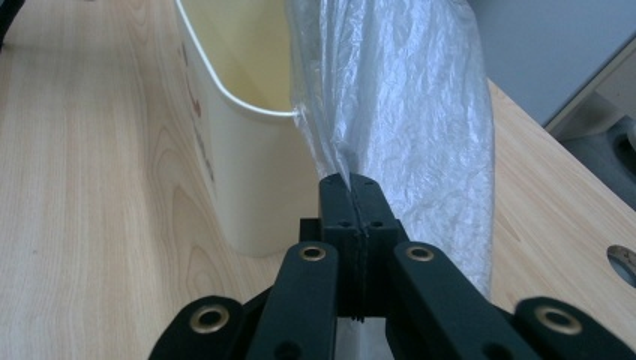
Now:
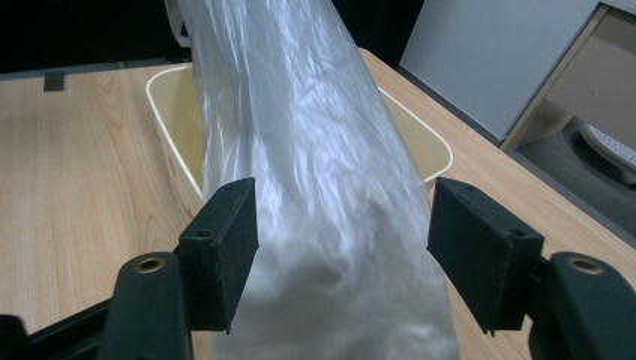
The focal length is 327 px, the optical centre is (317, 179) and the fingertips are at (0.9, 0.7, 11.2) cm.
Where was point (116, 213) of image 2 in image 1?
[130, 119]
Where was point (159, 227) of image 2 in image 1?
[170, 137]
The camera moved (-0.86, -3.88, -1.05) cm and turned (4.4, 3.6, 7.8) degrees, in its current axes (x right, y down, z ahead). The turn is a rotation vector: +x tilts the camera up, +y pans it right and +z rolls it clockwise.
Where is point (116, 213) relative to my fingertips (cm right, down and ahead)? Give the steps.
Match in image 1: (130, 119)
Lens distortion: small
With the camera's turn undone = (130, 119) rotated by (-4.4, -3.6, -7.8) degrees = (98, 171)
Parallax in y = 171 - 213 = -42 px
Pixels from centre = 171 - 179 = -8 px
Depth = (focal length × move down - pixels from centre × move ahead) / parallax = (327 × (-3.88) - (-8) × (-1.05)) / (-42) = (-1268.76 - 8.4) / (-42) = -1277.16 / (-42) = 30.4 cm
Right of the camera ≈ -18.8 cm
Down from the camera ≈ 3.2 cm
Offset = (right, down, depth) - fingertips = (-18.8, 3.2, 30.4) - (0.9, 0.7, 11.2) = (-19.7, 2.5, 19.2) cm
Between the fingers? no
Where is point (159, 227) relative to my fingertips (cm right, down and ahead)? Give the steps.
Match in image 1: (170, 137)
Lens distortion: small
With the camera's turn undone = (170, 137) rotated by (-4.4, -3.6, -7.8) degrees = (143, 184)
Parallax in y = 184 - 227 = -43 px
Pixels from centre = 184 - 179 = 5 px
Depth = (focal length × move down - pixels from centre × move ahead) / parallax = (327 × (-3.88) - 5 × (-1.05)) / (-43) = (-1268.76 - (-5.25)) / (-43) = -1263.51 / (-43) = 29.4 cm
Right of the camera = (x - centre x) × depth / focal length = (159 - 317) × 29.4 / 327 = -14.2 cm
Down from the camera = (y - centre y) × depth / focal length = (227 - 179) × 29.4 / 327 = 4.3 cm
Offset = (right, down, depth) - fingertips = (-14.2, 4.3, 29.4) - (0.9, 0.7, 11.2) = (-15.1, 3.6, 18.2) cm
Between the fingers? no
